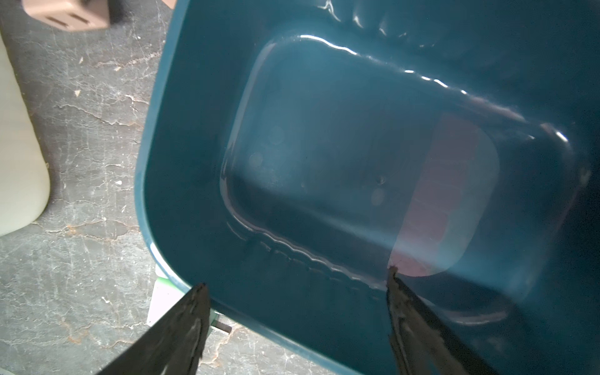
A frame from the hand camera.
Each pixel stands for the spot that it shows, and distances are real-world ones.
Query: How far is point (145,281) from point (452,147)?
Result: 26.2 centimeters
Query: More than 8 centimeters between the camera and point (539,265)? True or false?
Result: true
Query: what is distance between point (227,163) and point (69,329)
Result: 22.4 centimeters
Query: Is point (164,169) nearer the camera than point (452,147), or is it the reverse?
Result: point (164,169)
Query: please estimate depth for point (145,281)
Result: 18.4 centimeters
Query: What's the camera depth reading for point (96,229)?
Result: 18.5 centimeters
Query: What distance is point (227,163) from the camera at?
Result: 15.9 centimeters
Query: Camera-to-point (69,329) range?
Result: 20.1 centimeters
